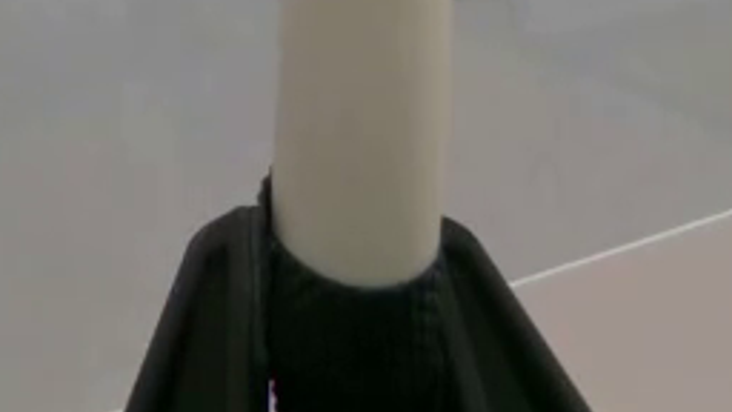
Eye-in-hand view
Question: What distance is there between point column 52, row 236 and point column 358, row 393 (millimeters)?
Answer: 496 mm

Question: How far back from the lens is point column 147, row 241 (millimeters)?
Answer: 595 mm

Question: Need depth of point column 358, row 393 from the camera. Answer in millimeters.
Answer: 95 mm

